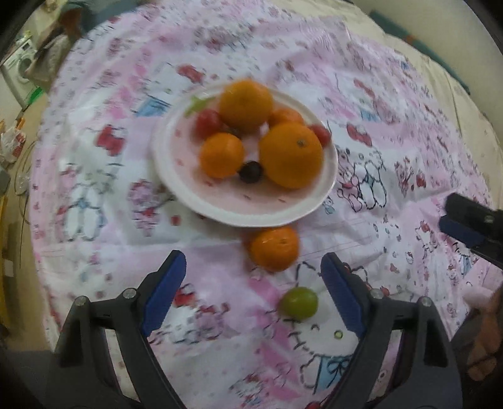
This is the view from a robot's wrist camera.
**Question:** Is the width of the loose small orange located at 274,249 greater than 20mm? Write 1 for yes and 0 for no.
**Answer:** 1

**Question:** vertically in the picture, does the green fruit located at 299,304 go down or up to reach the white plate located at 176,176?
**Answer:** Up

**Question:** Assuming the white plate located at 176,176 stays put, should the loose small orange located at 274,249 be carried down or up in the picture to reach it?
**Answer:** Up

**Question:** To place the loose small orange located at 274,249 at the white plate located at 176,176, which direction across the image would it travel, left or right?
**Answer:** Left

**Question:** The loose small orange located at 274,249 stays where it is. Does the dark grape need to move up or down in the image to get there?
**Answer:** Down

**Question:** Direction check: does moving the white plate located at 176,176 to the green fruit located at 299,304 mean going left or right in the image?
**Answer:** Right

